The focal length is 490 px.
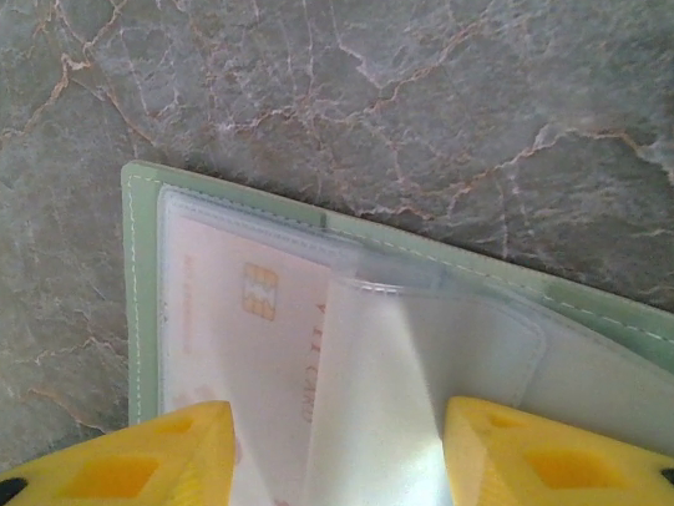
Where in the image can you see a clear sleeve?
(417, 365)

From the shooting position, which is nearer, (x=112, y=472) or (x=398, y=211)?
(x=112, y=472)

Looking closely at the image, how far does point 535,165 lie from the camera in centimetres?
7.9

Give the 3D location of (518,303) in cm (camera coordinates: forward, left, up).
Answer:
(8.1, -3.0, -0.8)

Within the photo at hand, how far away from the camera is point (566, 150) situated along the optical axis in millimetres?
76

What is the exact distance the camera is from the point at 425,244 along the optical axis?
90mm

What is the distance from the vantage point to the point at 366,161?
95mm

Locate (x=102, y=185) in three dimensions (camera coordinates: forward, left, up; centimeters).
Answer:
(14.5, 7.0, 2.0)

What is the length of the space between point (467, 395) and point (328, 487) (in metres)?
0.041

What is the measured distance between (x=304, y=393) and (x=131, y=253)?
0.068 metres

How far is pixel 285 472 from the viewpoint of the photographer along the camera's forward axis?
0.379 ft

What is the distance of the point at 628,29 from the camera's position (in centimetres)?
6.8

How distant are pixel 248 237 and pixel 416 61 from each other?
1.91 inches

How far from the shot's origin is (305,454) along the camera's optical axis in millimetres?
110

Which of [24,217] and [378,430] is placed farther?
[24,217]

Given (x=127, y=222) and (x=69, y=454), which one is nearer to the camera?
(x=69, y=454)

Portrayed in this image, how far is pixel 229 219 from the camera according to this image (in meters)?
0.106

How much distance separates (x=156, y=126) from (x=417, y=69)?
0.074 metres
